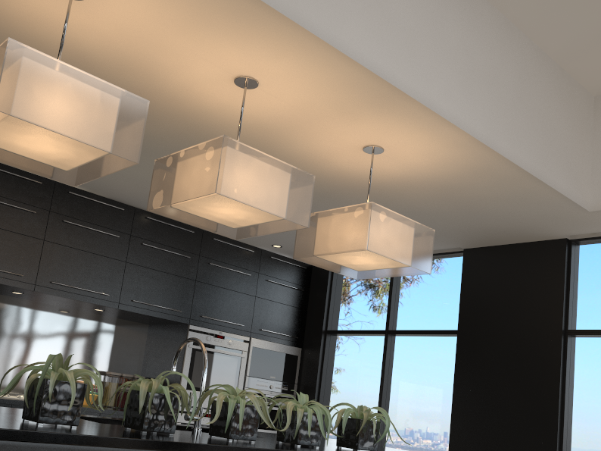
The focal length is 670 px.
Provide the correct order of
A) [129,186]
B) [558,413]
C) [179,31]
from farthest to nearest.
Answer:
1. [129,186]
2. [558,413]
3. [179,31]

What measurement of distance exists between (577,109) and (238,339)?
3.47 meters

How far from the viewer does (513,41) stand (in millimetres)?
4015

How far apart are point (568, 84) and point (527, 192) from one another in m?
0.77

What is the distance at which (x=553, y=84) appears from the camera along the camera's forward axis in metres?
4.32

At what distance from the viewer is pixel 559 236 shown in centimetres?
509

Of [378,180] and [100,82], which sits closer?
[100,82]

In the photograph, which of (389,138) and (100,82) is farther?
(389,138)

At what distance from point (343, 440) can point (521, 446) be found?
234 cm

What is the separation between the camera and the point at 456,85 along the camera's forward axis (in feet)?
11.6

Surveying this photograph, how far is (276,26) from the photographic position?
2.81 m

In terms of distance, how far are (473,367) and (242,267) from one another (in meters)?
2.32

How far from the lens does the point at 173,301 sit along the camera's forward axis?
19.0 ft

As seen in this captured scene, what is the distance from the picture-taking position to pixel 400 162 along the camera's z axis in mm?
4061

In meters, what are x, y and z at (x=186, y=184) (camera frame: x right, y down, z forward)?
(-0.50, -0.18, 2.92)

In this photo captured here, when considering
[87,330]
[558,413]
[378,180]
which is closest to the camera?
[378,180]

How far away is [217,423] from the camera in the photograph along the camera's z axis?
8.64 ft

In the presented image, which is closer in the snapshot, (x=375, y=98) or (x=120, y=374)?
(x=375, y=98)

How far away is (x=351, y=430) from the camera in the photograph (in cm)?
311

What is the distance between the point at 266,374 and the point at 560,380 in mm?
2745

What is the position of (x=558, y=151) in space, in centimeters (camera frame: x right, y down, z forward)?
(160, -45, 428)

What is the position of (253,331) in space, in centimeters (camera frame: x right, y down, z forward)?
(-46, 102, 638)

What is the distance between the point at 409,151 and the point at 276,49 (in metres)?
1.21
